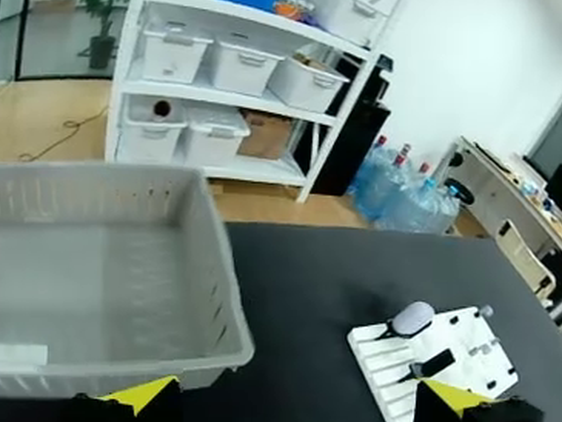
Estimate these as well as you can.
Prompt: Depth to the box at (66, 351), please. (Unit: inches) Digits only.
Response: 9.0

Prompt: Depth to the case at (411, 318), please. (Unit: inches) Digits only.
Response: 13.3

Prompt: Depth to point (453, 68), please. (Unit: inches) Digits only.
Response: 80.4

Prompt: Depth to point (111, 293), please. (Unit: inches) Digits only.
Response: 11.6

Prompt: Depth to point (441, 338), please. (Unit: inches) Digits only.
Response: 15.4

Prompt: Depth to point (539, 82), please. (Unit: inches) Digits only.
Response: 88.2

